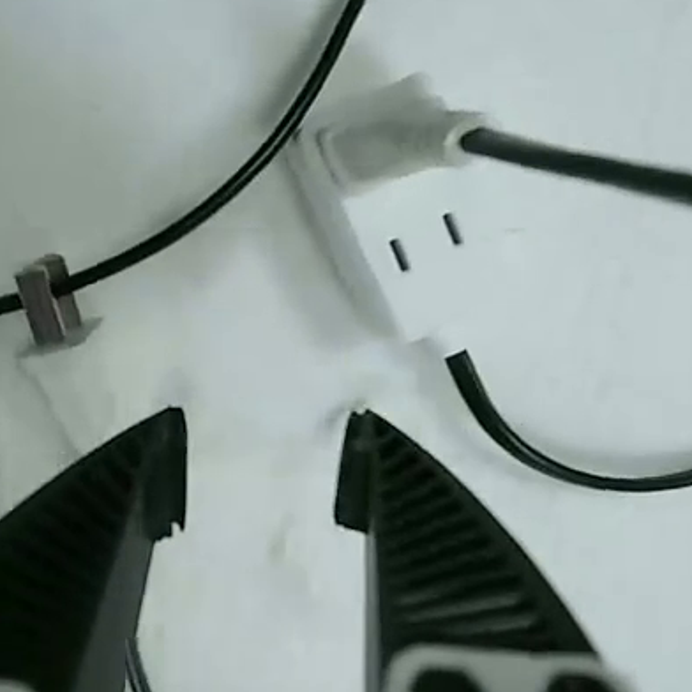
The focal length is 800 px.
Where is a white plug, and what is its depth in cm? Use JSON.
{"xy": [398, 248], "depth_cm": 16.2}
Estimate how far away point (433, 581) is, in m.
0.093
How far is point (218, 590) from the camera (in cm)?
18.3
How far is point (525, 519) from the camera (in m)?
0.188
